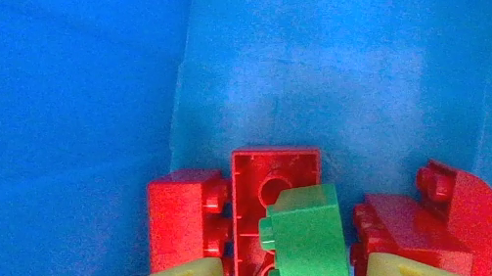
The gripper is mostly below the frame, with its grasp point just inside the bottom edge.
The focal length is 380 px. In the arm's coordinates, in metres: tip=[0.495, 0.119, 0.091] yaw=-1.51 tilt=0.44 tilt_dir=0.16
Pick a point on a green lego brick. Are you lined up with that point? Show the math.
Green lego brick: at (300, 227)
Going straight down, the gripper lands at: (297, 259)
Offset right in the picture ≈ 0.001 m
Offset up in the picture ≈ 0.009 m
Picture right, in the arm's axes = (cos(yaw), sin(yaw)) = (cos(-1.51), sin(-1.51)) = (0.061, -0.998)
Picture up, in the arm's axes = (-sin(yaw), cos(yaw)) = (0.998, 0.061)
Move = offset right * picture right + offset up * picture up = 0.001 * (0.061, -0.998) + 0.009 * (0.998, 0.061) = (0.009, 0.000) m
Target = tip + move = (0.495, 0.119) + (0.009, 0.000) = (0.504, 0.119) m
Distance to move = sqrt(0.009^2 + 0.000^2) = 0.009 m
Lined up (within 0.02 m)? 0.009 < 0.02, so yes
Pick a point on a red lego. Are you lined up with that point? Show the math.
Red lego: at (263, 170)
Going straight down, the gripper lands at: (297, 259)
Offset right in the picture ≈ -0.014 m
Offset up in the picture ≈ 0.021 m
Picture right, in the arm's axes = (cos(yaw), sin(yaw)) = (cos(-1.51), sin(-1.51)) = (0.061, -0.998)
Picture up, in the arm's axes = (-sin(yaw), cos(yaw)) = (0.998, 0.061)
Move = offset right * picture right + offset up * picture up = -0.014 * (0.061, -0.998) + 0.021 * (0.998, 0.061) = (0.020, 0.015) m
Target = tip + move = (0.495, 0.119) + (0.020, 0.015) = (0.515, 0.134) m
Distance to move = sqrt(0.020^2 + 0.015^2) = 0.025 m
Lined up (within 0.02 m)? 0.025 >= 0.02, so no
